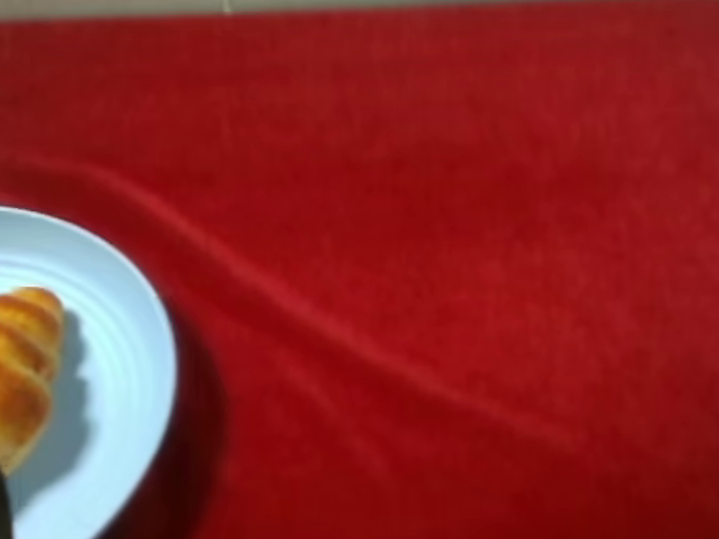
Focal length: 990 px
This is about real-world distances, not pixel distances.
How distant is the point at x=90, y=69 from the point at x=706, y=495?
16.8 inches

What is the depth value of the point at x=706, y=495?
16.9 inches

Range to the point at x=384, y=397?
18.1 inches

checking depth order, the point at x=231, y=312 or the point at x=90, y=69 nearer the camera?
The point at x=231, y=312

Tell me how far into the scene the point at x=61, y=221 sits, measured from the camera.
19.3 inches

At what distance from the camera does the point at x=677, y=135 appear?
23.2 inches

What's the depth to the point at x=644, y=475?
17.1 inches

